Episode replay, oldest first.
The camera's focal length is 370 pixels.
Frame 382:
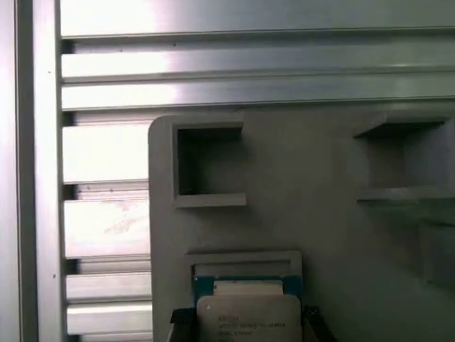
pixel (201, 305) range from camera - 0.147 meters.
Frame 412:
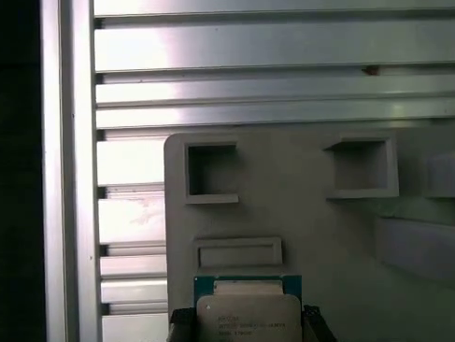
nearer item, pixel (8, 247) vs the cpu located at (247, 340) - The cpu located at (247, 340).
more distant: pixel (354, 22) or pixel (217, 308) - Pixel (354, 22).
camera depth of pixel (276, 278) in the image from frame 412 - 0.162 meters.
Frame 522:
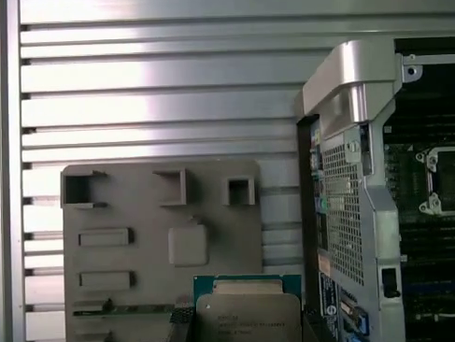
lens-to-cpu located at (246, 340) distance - 0.148 meters.
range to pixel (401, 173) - 0.404 meters.
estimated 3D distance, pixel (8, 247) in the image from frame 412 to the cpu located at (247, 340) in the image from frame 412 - 1.130 meters.
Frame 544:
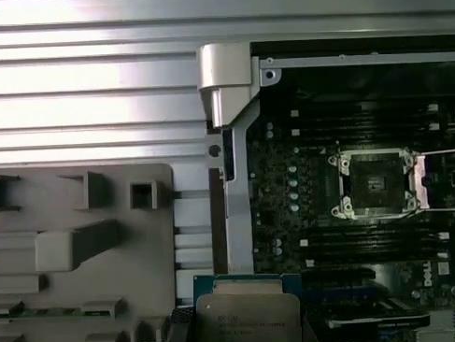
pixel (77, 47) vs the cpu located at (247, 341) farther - Pixel (77, 47).
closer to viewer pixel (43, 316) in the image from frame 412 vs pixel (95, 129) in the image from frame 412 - Pixel (95, 129) in the image from frame 412.
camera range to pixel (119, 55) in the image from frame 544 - 0.426 meters.
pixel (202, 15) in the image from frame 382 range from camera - 0.205 meters.
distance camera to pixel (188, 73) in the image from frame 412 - 0.263 meters.
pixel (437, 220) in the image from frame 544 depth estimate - 0.400 meters.
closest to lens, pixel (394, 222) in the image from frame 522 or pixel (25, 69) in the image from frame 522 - Pixel (394, 222) in the image from frame 522.
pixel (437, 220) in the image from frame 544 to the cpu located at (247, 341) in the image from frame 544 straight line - 0.334 meters.
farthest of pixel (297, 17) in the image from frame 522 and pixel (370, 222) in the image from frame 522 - Pixel (297, 17) in the image from frame 522.
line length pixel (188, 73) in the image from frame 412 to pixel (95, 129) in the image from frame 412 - 0.076 meters.
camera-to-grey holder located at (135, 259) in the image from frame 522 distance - 0.405 meters.
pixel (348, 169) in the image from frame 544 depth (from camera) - 0.400 meters.
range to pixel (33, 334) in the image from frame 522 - 0.404 meters.
